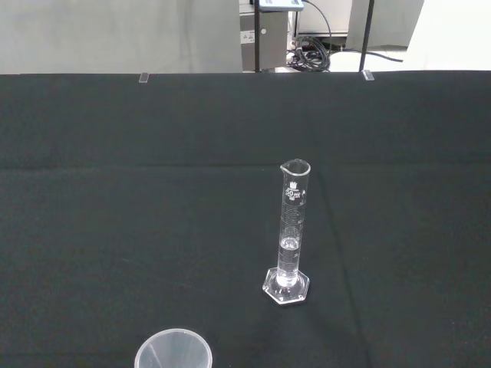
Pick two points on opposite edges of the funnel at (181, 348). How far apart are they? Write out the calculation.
Physical size ≈ 5.7 cm
Edge pixels: (140, 348), (209, 348)
Size in pixels = 209 - 140 = 69 px
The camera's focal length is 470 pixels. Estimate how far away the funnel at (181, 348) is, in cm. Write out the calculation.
Depth = focal length · physical size / size in pixels = 470 · 5.7 / 69 = 38.8 cm
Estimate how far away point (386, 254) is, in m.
0.658
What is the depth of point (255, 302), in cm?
59.4
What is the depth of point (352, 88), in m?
1.019
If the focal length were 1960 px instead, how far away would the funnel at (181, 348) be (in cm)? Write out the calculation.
Depth = focal length · physical size / size in pixels = 1960 · 5.7 / 69 = 161.9 cm
